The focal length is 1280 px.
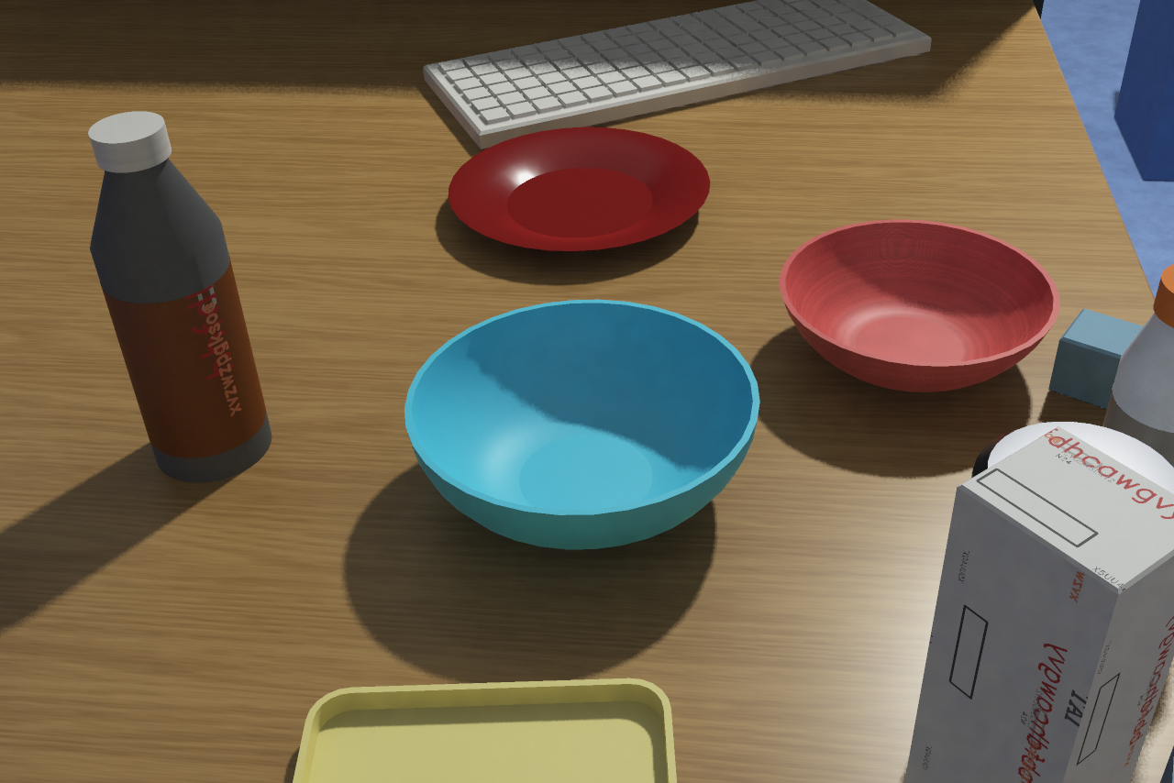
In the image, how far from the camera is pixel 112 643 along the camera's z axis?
20.49 inches

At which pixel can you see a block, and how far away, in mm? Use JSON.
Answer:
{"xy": [1090, 357], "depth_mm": 606}

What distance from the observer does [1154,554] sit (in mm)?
277

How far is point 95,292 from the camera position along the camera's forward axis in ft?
2.422

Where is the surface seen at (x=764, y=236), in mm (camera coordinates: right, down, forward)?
(105, -92, 760)

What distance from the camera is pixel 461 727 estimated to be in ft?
1.561

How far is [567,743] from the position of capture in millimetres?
468

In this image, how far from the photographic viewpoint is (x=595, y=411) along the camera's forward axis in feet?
2.033

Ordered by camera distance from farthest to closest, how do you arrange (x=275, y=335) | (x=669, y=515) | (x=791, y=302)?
(x=275, y=335) > (x=791, y=302) > (x=669, y=515)

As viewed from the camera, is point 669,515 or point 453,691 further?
point 669,515

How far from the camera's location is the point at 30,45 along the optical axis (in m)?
1.053

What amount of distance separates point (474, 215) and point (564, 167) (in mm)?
93

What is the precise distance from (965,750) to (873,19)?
2.489 feet

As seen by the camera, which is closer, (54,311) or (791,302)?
(791,302)

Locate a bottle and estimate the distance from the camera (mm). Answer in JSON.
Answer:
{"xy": [174, 306], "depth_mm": 542}

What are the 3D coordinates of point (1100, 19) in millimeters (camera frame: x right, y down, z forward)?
(1344, -974, 3359)

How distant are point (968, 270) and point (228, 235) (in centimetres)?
43.6

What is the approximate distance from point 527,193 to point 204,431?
298 mm

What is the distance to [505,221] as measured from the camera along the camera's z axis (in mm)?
770
